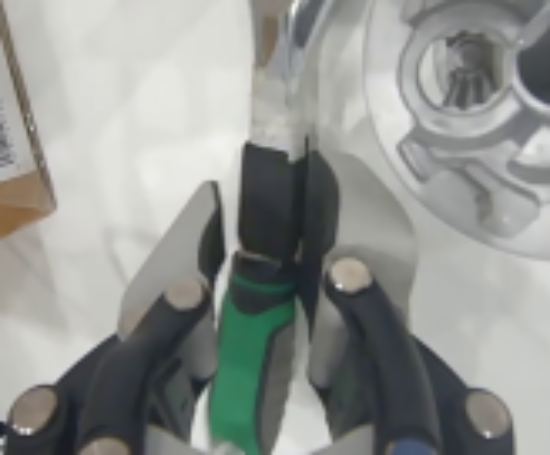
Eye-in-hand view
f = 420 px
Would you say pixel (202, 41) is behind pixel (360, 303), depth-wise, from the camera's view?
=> yes
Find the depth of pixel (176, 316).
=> 8.6 centimeters
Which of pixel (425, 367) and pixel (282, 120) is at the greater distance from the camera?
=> pixel (282, 120)
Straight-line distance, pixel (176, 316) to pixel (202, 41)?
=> 8.7 centimeters
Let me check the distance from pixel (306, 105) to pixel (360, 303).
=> 5.1 centimeters
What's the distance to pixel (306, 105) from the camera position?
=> 10.5 centimeters
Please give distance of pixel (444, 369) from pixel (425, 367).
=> 0.3 centimeters
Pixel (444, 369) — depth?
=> 7.9 centimeters
